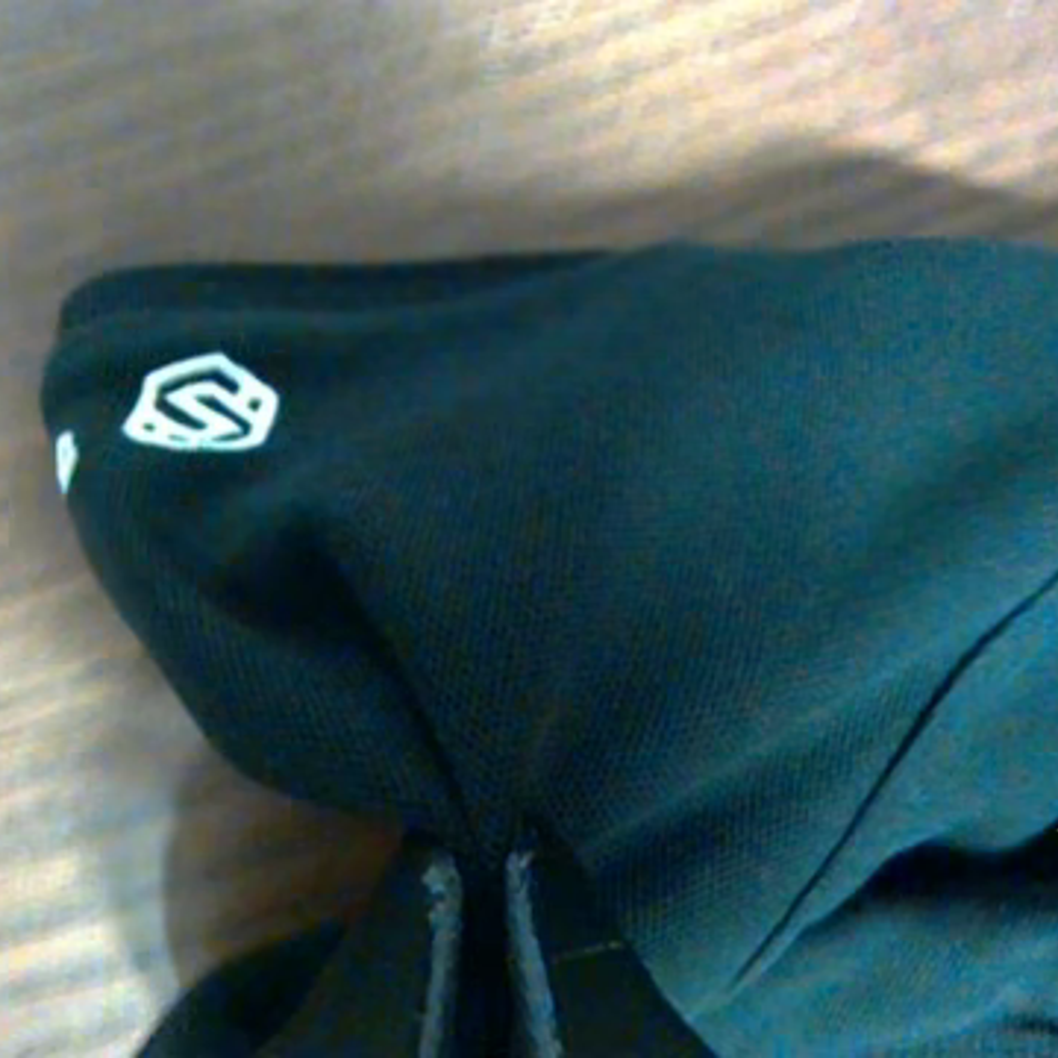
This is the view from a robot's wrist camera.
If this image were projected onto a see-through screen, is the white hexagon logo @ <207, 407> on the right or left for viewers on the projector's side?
left
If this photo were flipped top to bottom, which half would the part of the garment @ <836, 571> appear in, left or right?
right
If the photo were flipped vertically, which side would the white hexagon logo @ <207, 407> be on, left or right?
left
